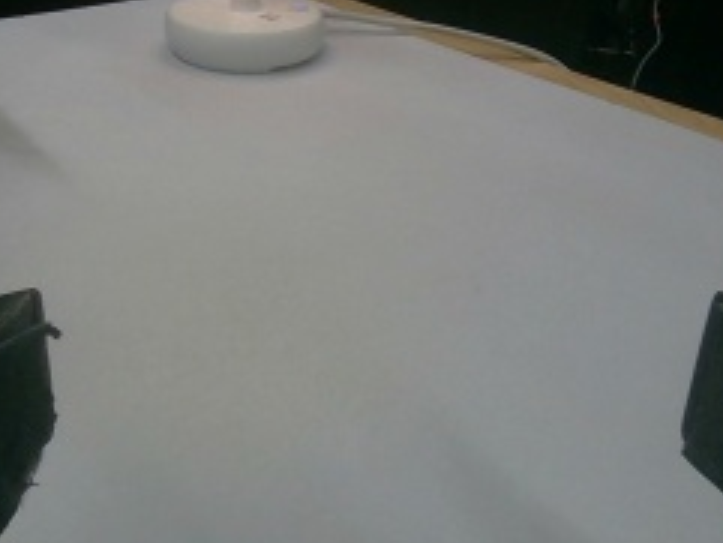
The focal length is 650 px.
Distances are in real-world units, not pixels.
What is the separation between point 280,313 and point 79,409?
0.080 m

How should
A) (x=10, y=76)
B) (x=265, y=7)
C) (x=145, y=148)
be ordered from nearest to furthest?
(x=145, y=148), (x=10, y=76), (x=265, y=7)

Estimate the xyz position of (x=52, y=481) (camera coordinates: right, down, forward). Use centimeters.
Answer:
(-8.7, 5.9, 17.5)

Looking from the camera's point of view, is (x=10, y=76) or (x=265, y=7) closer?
(x=10, y=76)

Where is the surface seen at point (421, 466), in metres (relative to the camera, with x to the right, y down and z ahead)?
(0.017, 0.058, 0.194)

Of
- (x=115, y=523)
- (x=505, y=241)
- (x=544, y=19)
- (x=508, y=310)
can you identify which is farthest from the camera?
(x=544, y=19)

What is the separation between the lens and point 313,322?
0.242 m

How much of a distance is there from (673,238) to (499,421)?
0.519ft

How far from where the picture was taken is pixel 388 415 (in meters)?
0.209

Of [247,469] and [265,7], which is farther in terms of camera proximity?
[265,7]

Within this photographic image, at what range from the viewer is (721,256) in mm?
308

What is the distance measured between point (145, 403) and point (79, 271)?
79 millimetres

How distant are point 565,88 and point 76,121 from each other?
0.330 m

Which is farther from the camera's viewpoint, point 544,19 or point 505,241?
point 544,19

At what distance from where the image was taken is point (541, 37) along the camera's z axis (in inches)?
63.88

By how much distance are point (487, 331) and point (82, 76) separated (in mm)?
327

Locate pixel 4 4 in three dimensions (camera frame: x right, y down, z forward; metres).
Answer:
(-0.349, -0.262, 0.607)

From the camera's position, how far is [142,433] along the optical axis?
7.55 inches

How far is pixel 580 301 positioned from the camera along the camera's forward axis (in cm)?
26.9

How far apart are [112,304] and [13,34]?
0.357m

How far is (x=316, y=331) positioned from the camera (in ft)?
0.782

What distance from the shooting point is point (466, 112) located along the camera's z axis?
1.388 feet

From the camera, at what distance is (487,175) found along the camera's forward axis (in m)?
0.355
